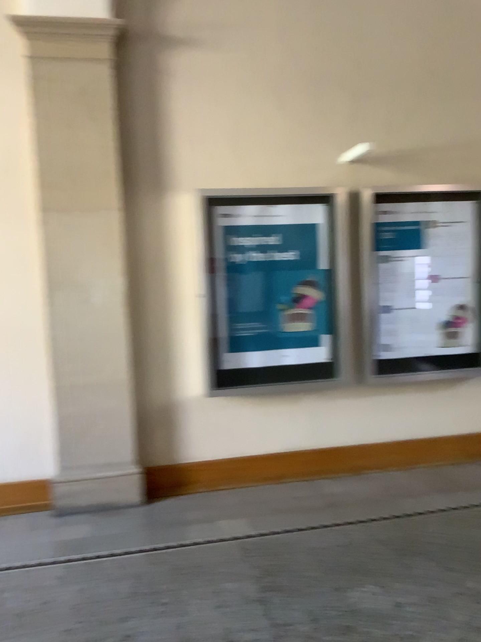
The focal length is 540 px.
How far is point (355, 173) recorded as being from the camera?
414cm

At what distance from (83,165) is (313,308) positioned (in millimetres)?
1928

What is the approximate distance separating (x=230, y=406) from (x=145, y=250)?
1.32m

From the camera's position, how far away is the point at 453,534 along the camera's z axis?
126 inches

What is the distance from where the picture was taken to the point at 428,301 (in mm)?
4234

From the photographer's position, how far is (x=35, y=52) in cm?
345

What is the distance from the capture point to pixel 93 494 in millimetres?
3707

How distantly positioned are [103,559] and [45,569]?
311 mm

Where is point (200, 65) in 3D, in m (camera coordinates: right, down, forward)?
(-0.28, -1.77, 3.81)

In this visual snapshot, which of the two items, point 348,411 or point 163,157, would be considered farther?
point 348,411

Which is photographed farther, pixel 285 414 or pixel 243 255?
pixel 285 414

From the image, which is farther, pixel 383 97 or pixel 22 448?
pixel 383 97

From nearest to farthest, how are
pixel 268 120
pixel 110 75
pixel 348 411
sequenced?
pixel 110 75 → pixel 268 120 → pixel 348 411

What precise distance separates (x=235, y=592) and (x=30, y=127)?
3.05m

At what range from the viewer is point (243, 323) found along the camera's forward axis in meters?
3.95

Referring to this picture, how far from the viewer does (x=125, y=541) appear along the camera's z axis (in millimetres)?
3236

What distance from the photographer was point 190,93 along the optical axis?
12.5ft

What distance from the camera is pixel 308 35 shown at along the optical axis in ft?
13.0

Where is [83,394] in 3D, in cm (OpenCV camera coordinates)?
(-108, 55, 369)

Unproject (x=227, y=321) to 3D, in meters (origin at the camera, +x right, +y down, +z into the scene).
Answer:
(-0.08, 0.05, 3.92)

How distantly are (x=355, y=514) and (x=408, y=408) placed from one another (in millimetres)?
1209

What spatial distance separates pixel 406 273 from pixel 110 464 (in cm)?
263

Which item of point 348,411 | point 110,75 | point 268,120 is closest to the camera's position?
point 110,75
